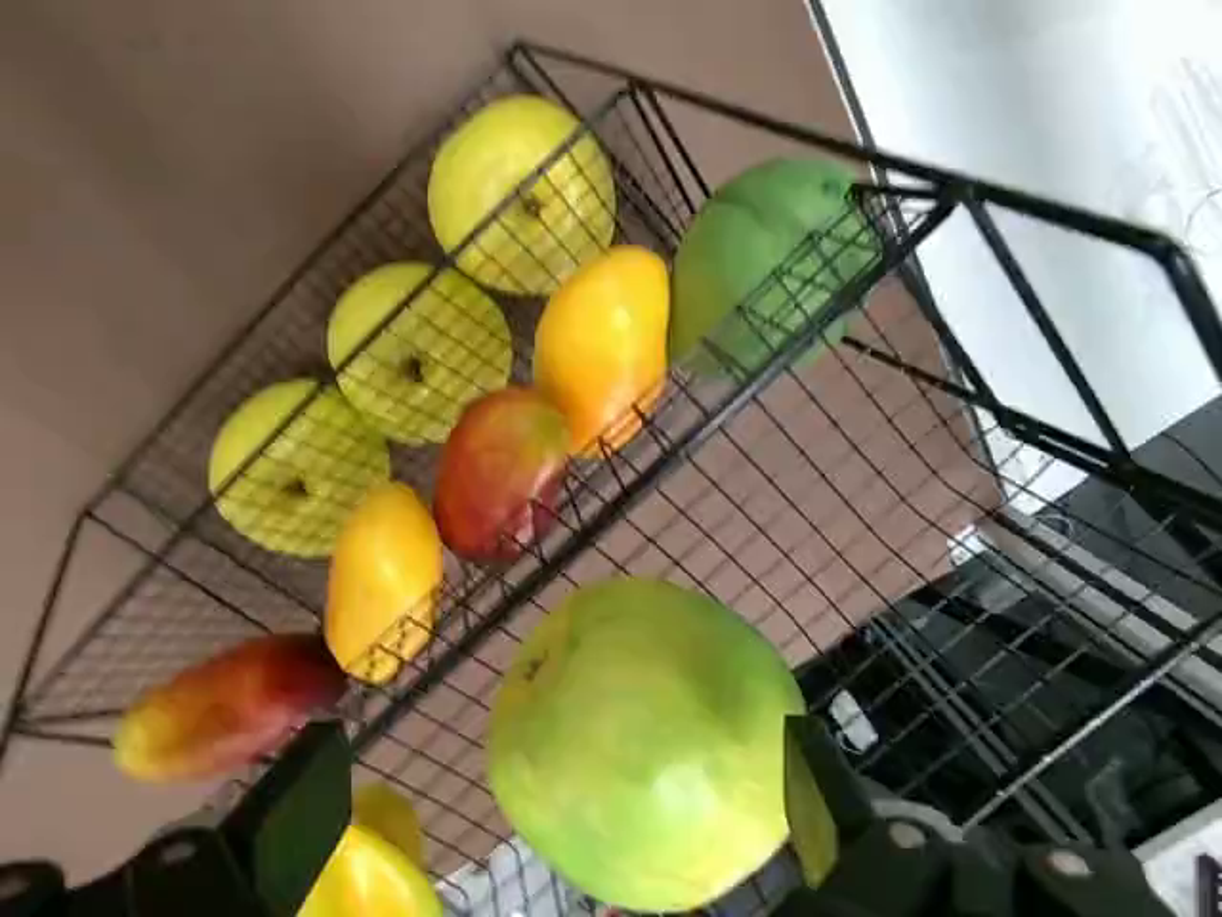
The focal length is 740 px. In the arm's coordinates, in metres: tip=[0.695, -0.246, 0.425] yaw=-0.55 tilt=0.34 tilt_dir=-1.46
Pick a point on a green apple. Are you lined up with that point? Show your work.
Green apple: at (640, 740)
Spot straight below the gripper: (500, 419)
Error right in the image ≈ 0.017 m
Error up in the image ≈ -0.018 m
Image right, in the arm's axes = (cos(yaw), sin(yaw)) = (cos(-0.55), sin(-0.55)) = (0.853, -0.523)
Image up, in the arm's axes = (-sin(yaw), cos(yaw)) = (0.523, 0.853)
Move = error right · image right + error up · image up = 0.017 · (0.853, -0.523) + (-0.018) · (0.523, 0.853) = (0.005, -0.024) m
New position = tip + move = (0.695, -0.246) + (0.005, -0.024) = (0.700, -0.270) m
Length of the move = √(0.005² + (-0.024)²) = 0.025 m
Lined up (within 0.02 m)? 0.025 ≥ 0.02, so no
